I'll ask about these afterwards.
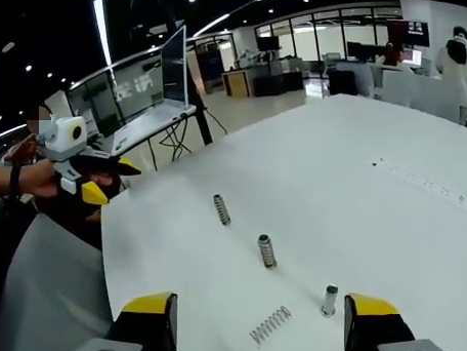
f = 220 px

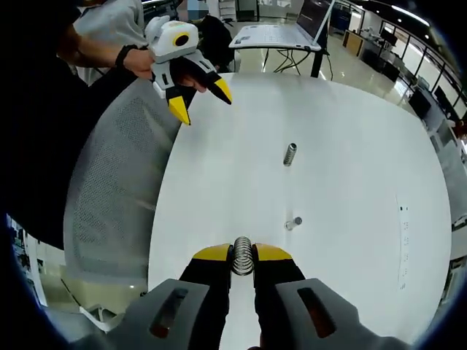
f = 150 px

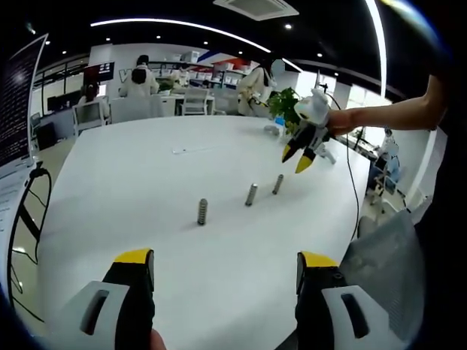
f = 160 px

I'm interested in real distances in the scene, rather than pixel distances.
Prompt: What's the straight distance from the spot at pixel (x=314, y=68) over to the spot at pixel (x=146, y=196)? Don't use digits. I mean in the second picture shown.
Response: seventy-seven centimetres

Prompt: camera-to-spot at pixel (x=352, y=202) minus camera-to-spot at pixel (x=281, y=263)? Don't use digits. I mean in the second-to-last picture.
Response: seventeen centimetres

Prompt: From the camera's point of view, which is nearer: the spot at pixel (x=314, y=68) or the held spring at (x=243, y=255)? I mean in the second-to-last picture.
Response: the held spring at (x=243, y=255)

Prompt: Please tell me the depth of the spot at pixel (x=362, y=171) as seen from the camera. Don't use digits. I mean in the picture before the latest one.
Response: twenty-eight centimetres

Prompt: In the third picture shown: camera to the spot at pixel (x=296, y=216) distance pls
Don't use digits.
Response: thirty-six centimetres

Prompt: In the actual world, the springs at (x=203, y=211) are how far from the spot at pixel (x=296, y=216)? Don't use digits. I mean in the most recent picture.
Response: twenty-three centimetres

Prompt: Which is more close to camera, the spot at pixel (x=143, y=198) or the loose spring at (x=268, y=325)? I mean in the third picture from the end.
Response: the loose spring at (x=268, y=325)

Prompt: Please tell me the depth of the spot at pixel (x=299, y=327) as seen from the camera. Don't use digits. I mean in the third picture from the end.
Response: nineteen centimetres

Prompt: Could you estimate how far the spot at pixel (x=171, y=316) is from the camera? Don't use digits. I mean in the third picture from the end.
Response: eight centimetres

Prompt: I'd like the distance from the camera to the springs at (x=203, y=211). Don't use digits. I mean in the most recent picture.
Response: twenty-seven centimetres

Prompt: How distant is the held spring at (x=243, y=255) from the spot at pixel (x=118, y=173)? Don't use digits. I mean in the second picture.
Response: thirty-one centimetres

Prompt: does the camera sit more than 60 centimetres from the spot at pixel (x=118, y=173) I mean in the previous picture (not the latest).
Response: no

